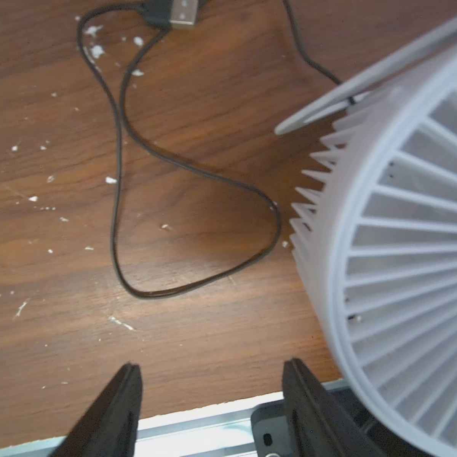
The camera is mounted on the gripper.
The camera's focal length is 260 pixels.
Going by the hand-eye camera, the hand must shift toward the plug up.
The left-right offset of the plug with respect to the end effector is 20 millimetres left.
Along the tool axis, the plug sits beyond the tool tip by 107 millimetres.
